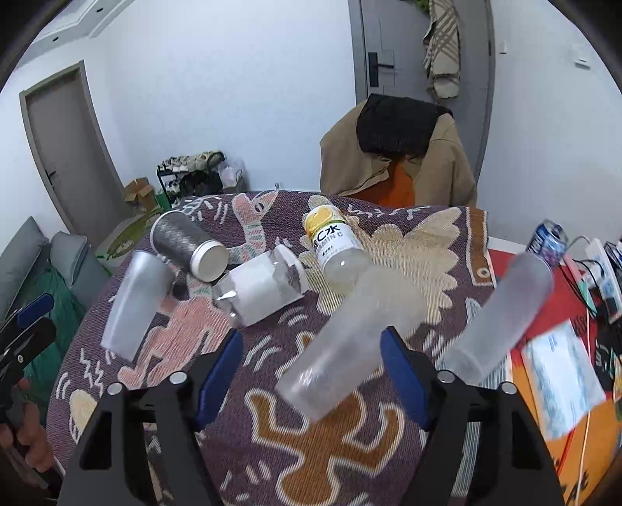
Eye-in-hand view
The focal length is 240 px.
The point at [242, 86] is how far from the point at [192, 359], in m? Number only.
1.696

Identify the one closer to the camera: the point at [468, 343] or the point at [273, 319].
point at [468, 343]

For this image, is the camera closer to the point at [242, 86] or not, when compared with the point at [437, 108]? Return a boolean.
False

